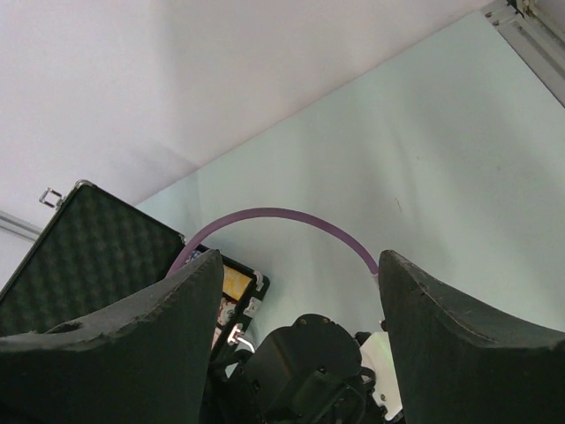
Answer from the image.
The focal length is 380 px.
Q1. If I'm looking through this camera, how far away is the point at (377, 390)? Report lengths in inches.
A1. It's about 12.7 inches away.

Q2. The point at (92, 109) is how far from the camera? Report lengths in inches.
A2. That's 29.6 inches.

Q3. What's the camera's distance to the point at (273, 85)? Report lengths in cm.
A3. Depth: 74.1 centimeters.

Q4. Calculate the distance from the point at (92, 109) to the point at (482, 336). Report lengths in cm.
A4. It's about 82.5 centimeters.

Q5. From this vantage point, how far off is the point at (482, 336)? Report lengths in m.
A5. Its depth is about 0.066 meters.

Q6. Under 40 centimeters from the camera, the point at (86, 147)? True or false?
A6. False

